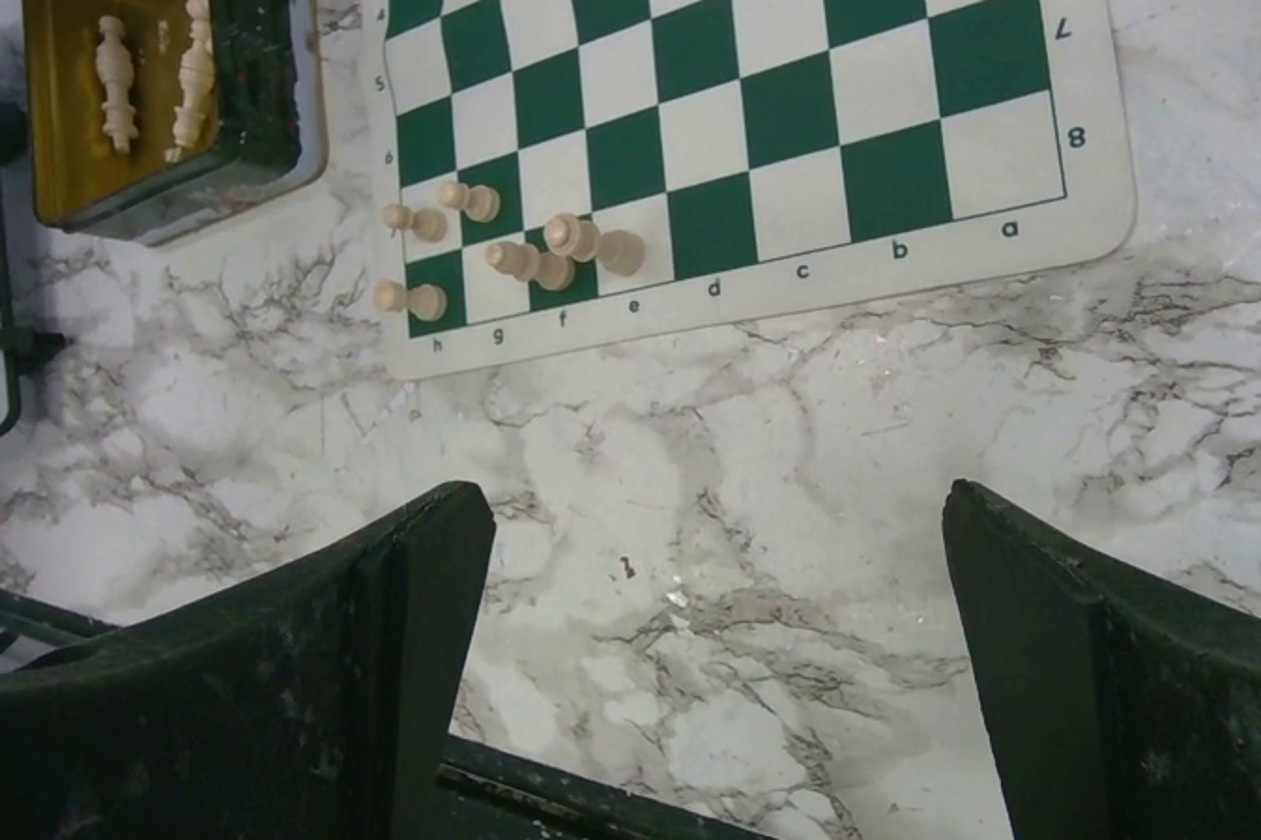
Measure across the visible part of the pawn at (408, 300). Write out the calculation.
Actual span ≈ 3.2 cm
Edge pixels: (373, 296), (445, 305)
Apparent span = √((445 - 373)² + (305 - 296)²) = 73 px
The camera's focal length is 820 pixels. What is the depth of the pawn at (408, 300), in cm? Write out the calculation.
Depth = focal length × actual span / apparent span = 820 × 3.2 / 73 = 35.9 cm
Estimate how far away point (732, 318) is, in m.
0.32
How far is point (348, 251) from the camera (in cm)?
41.2
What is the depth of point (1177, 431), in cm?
25.0
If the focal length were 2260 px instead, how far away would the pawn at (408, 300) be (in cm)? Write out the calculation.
Depth = focal length × actual span / apparent span = 2260 × 3.2 / 73 = 99.1 cm
